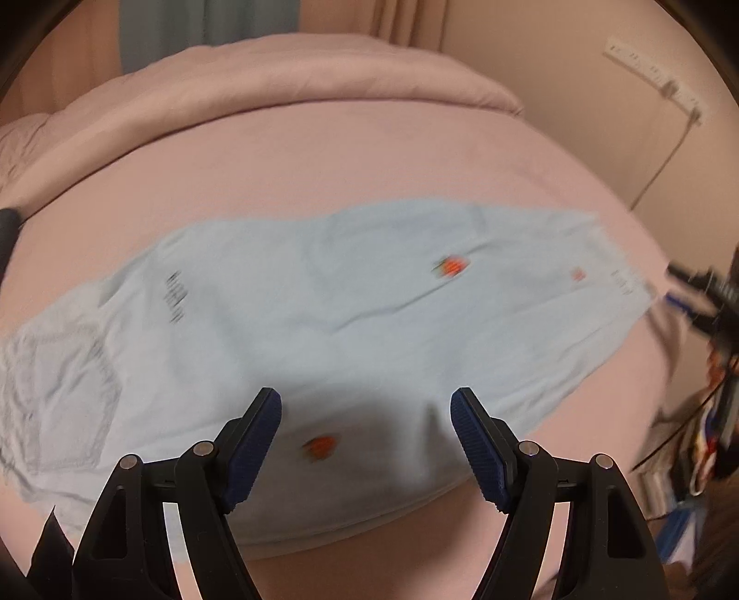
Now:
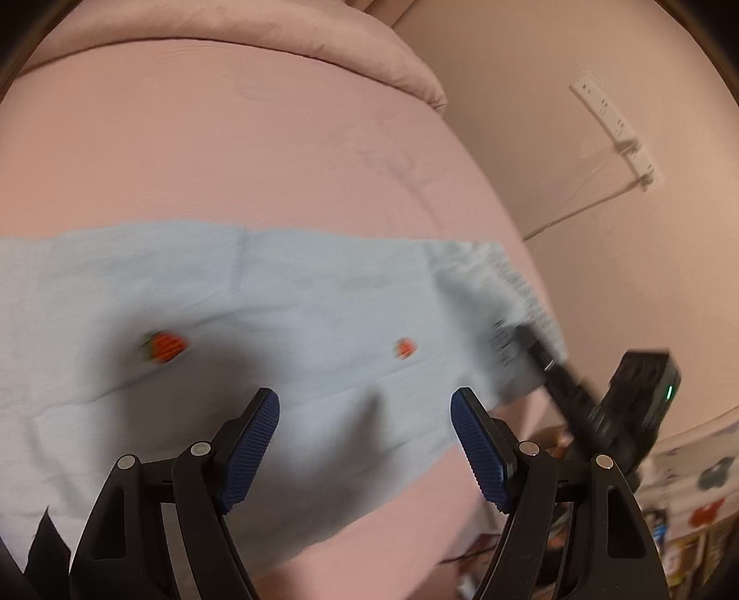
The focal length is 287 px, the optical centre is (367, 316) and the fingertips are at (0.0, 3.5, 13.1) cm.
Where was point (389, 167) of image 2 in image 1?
[515, 169]
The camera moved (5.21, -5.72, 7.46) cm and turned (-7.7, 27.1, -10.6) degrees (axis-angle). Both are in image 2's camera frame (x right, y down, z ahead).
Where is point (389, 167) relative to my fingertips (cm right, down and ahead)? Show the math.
Same point in image 1: (515, 169)
Lens distortion: too large to triangulate
Estimated depth ≈ 24.4 cm
Right of the camera ≈ 2.1 cm
Down from the camera ≈ -14.1 cm
From the fingertips = (right, down, depth) − fingertips = (2.1, -14.1, 24.4) − (0.0, 3.5, 13.1) = (2.1, -17.6, 11.3) cm
Between the fingers? no
